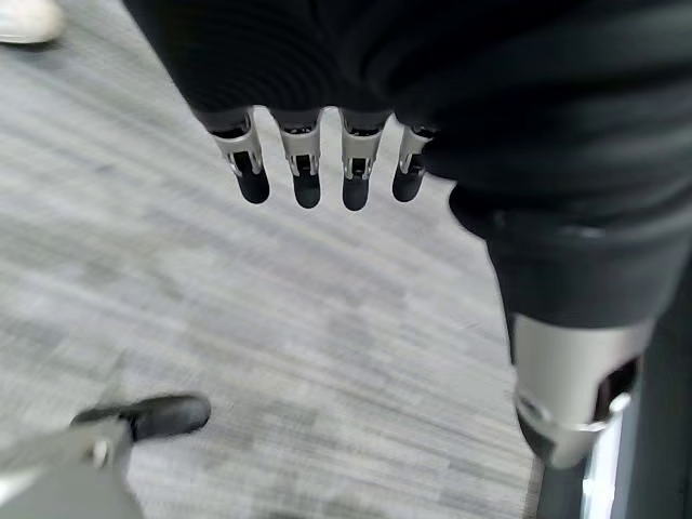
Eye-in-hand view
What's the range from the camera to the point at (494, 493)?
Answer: 73.7 cm
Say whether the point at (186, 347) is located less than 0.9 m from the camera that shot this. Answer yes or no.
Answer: yes
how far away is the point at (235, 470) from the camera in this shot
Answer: 56.7 cm
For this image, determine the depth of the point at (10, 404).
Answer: 47.9 cm
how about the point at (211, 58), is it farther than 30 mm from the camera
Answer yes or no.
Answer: yes
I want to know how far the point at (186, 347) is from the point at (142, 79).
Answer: 47.8 cm
